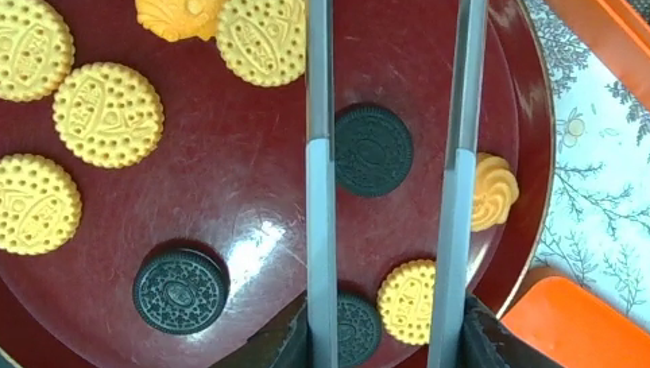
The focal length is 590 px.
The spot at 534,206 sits 11.9 inches from the camera.
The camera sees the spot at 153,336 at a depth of 12.5 inches.
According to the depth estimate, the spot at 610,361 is 13.5 inches from the camera.
